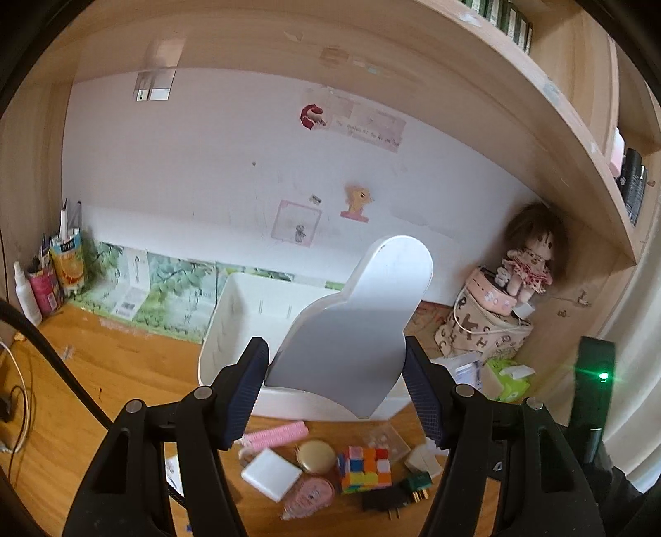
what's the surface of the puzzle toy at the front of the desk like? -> it's covered in a grid of small squares in different colours.
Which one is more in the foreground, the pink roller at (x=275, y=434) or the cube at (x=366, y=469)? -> cube
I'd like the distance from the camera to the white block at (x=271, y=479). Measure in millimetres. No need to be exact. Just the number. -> 217
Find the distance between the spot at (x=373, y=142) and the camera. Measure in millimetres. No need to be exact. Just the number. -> 362
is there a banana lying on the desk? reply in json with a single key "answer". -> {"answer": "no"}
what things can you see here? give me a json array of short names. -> ["white bin", "doll", "colourful puzzle cube", "round gold case", "white square block", "black charger", "pink cylindrical item", "patterned pouch", "pen holders", "white bottle", "stickers on the wall", "books", "wooden shelf", "curtain", "black gripper"]
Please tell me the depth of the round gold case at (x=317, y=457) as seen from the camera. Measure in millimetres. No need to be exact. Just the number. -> 272
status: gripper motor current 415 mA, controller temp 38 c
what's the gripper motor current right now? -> 415 mA
